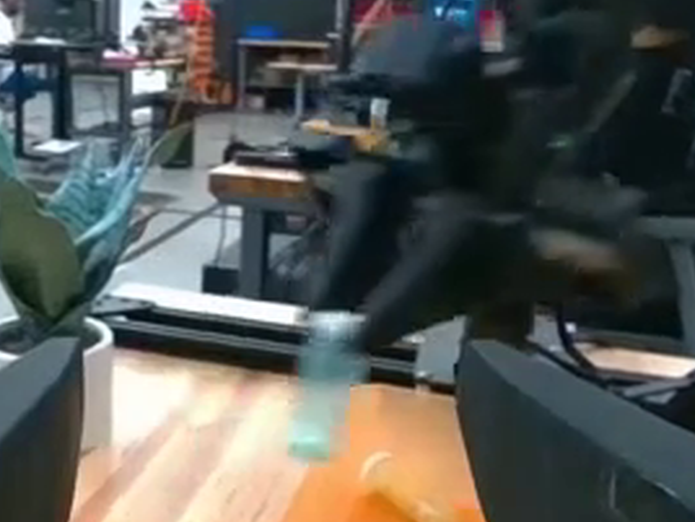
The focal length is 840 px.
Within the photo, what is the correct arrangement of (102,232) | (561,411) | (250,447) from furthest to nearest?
1. (250,447)
2. (102,232)
3. (561,411)

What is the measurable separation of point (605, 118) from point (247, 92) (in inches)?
204.05

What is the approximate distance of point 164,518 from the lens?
0.52 metres

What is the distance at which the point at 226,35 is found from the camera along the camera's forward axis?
532.5cm

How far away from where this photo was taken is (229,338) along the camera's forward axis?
0.80 metres

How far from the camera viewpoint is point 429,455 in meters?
0.58

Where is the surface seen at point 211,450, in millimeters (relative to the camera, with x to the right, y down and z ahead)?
(-102, 140, 617)

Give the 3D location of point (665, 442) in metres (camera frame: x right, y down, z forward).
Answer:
(0.028, 0.016, 0.082)

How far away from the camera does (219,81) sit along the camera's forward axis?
5380mm

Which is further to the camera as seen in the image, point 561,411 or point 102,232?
point 102,232

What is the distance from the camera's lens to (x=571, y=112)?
0.37m

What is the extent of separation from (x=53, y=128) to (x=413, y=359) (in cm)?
519.9

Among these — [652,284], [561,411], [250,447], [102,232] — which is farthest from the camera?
[250,447]

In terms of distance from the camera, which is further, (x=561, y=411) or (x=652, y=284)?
(x=652, y=284)

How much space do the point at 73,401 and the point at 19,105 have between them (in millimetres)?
5664

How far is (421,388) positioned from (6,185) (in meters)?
0.39

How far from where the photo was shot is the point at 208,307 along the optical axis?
2.891 ft

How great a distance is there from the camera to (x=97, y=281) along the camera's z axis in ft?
1.88

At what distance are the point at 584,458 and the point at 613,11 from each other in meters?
0.32

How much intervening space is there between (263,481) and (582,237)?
12.19 inches

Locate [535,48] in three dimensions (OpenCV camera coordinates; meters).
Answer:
(0.077, -0.090, 0.367)

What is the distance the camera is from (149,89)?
5401 millimetres
